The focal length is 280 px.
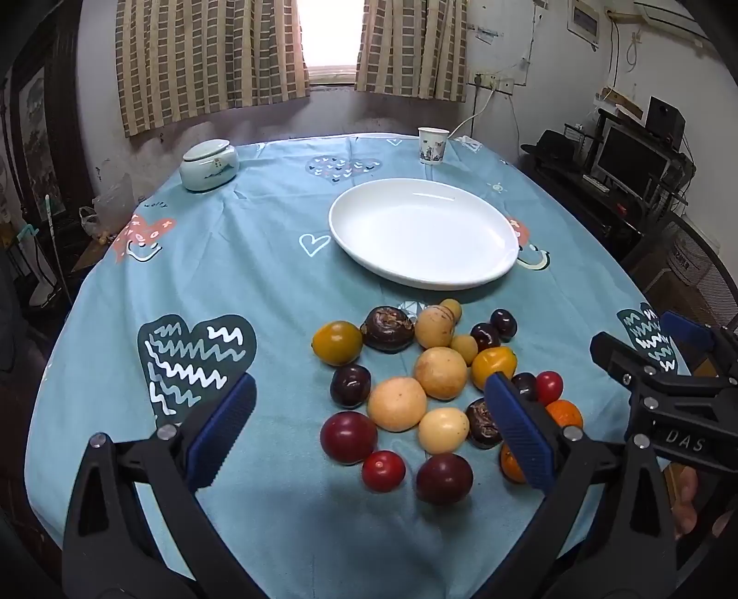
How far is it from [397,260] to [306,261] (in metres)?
0.110

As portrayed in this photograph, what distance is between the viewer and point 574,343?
0.257 meters

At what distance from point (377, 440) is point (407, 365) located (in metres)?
0.076

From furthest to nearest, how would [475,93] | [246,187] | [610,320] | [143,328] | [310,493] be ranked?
[475,93] > [246,187] > [610,320] > [143,328] > [310,493]

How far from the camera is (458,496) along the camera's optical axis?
0.145m

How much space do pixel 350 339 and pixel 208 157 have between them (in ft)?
1.610

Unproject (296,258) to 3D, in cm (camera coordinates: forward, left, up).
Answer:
(34.5, 9.0, 4.3)

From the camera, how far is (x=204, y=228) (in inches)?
15.35

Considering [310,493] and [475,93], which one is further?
[475,93]

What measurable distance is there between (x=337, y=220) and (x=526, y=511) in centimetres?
37.7

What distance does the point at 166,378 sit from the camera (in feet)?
0.700

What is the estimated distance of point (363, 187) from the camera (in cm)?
42.0

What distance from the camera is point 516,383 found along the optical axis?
0.694 ft

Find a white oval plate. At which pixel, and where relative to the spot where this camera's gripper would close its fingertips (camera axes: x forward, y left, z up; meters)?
[425,233], offset (0.255, -0.079, 0.117)

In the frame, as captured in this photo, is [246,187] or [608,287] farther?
[246,187]

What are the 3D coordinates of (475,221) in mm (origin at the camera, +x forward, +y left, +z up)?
(408, -166, 110)

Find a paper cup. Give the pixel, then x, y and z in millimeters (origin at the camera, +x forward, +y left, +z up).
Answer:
[432,145], at (567, -144, 330)

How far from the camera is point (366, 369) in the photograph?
0.222 meters

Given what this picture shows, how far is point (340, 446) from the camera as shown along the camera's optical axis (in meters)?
0.166

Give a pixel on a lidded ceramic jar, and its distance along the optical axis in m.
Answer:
(209, 165), 0.460 m
